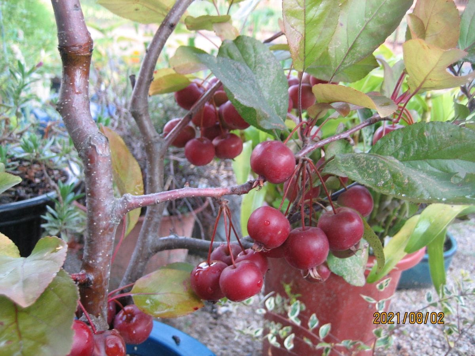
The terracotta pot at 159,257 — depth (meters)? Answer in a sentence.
I'd say 0.982 m.
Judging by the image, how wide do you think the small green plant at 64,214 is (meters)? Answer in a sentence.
I'd estimate 0.073 m.
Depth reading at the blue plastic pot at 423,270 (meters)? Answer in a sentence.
I'd estimate 1.071 m.
